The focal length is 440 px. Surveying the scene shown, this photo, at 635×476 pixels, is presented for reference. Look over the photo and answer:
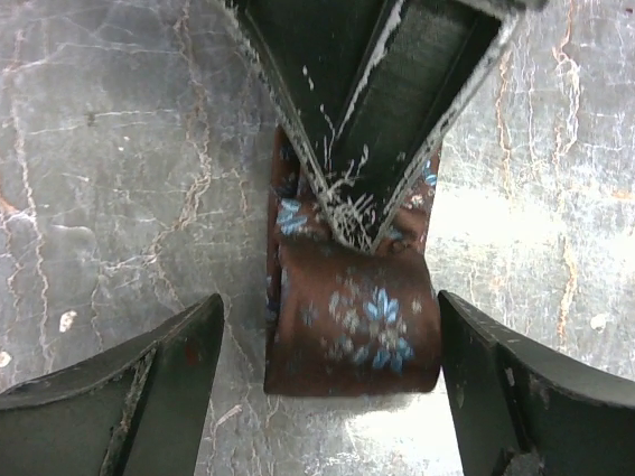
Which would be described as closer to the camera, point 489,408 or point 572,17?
point 489,408

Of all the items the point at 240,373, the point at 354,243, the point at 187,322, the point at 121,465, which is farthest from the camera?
the point at 240,373

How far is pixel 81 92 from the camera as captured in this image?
0.160m

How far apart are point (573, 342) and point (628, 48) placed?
0.407 ft

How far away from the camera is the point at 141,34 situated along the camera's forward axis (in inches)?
6.40

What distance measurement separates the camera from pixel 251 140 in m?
0.164

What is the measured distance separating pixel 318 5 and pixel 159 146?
8.5 centimetres

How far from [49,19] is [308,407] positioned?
6.60 inches

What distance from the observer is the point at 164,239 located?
0.526 feet

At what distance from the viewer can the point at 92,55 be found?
0.161 m

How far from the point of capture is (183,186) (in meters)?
0.161

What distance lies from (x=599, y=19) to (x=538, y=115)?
50mm

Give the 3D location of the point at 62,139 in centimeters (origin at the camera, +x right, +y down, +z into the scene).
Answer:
(-9.0, -3.5, 15.9)

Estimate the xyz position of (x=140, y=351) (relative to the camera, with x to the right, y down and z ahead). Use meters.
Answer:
(-0.039, 0.025, 0.096)

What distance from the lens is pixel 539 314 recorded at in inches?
6.73

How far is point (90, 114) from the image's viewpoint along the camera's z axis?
0.160m

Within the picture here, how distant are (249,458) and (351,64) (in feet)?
0.452

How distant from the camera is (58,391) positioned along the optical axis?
0.242 feet

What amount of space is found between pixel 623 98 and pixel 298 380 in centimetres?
17.3

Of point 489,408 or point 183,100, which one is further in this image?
point 183,100

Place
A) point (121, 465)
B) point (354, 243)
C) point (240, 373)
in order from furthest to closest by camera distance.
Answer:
point (240, 373)
point (354, 243)
point (121, 465)

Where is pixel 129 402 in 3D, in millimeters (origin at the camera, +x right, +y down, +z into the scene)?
(-35, 31, 82)

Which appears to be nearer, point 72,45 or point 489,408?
point 489,408
